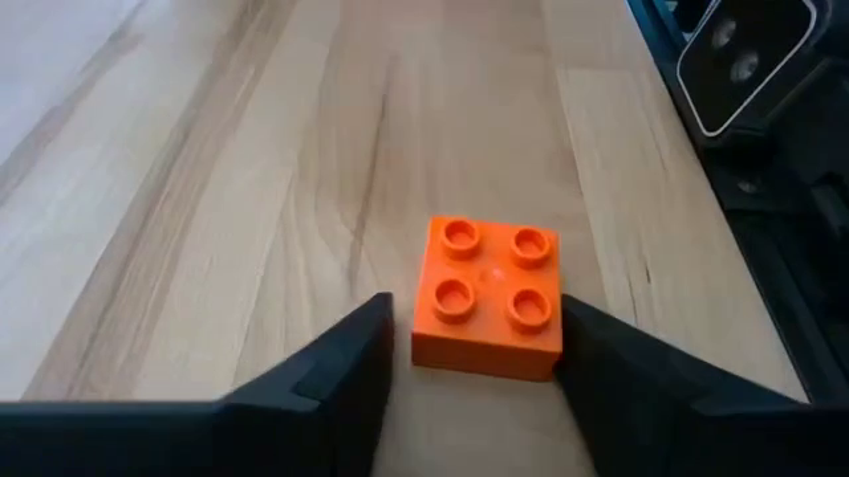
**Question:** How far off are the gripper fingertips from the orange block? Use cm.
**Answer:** 1.6 cm

